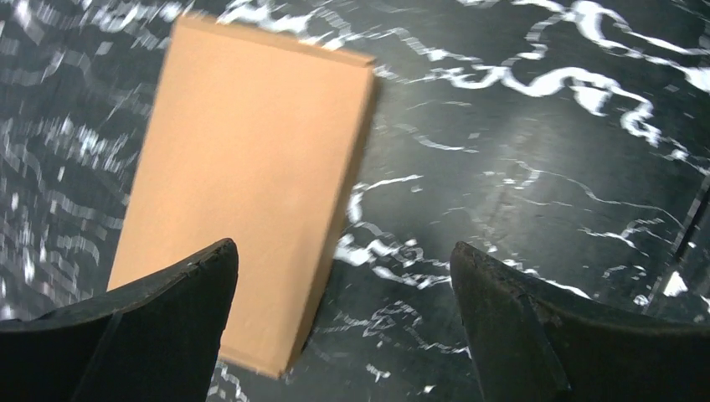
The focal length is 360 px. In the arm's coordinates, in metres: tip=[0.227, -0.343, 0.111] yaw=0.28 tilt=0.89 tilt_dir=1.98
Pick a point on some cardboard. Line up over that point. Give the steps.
Cardboard: at (259, 127)
Spot straight below the gripper: (367, 231)
Offset right in the image ~ -0.062 m
Offset up in the image ~ 0.065 m
Image right, in the arm's axes = (cos(yaw), sin(yaw)) = (cos(0.28), sin(0.28)) = (0.961, 0.276)
Image up, in the arm's axes = (-sin(yaw), cos(yaw)) = (-0.276, 0.961)
Move = offset right * image right + offset up * image up = -0.062 * (0.961, 0.276) + 0.065 * (-0.276, 0.961) = (-0.078, 0.045) m
New position = tip + move = (0.227, -0.343) + (-0.078, 0.045) = (0.149, -0.298) m
Distance to move = sqrt((-0.078)**2 + 0.045**2) = 0.090 m
Lined up to begin with (within 0.02 m)? 0.090 >= 0.02, so no
